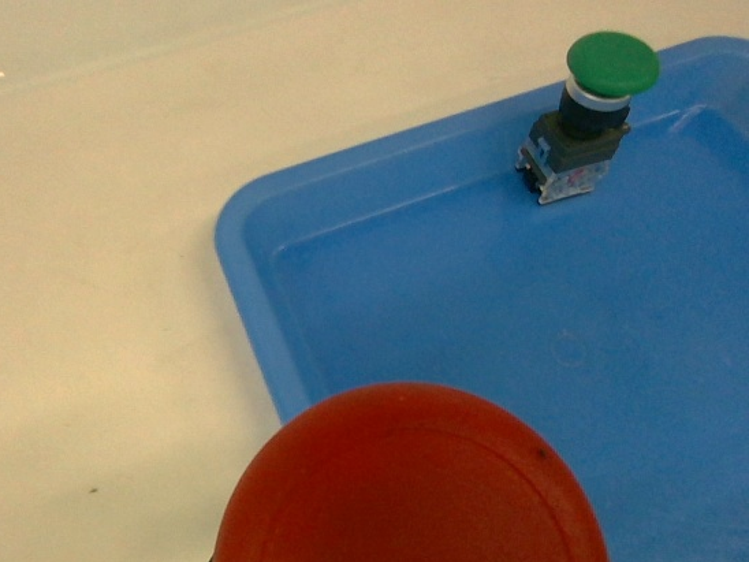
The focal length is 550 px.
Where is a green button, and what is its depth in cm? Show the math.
Location: (614, 64)
Opposite edges: (567, 64), (658, 64)
Size in pixels = 658 - 567 = 91 px
True size ≈ 3.7 cm
Distance = focal length · true size / size in pixels = 550 · 3.7 / 91 = 22.4 cm
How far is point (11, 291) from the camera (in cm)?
27.8
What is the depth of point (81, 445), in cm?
24.2
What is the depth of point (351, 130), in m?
0.320
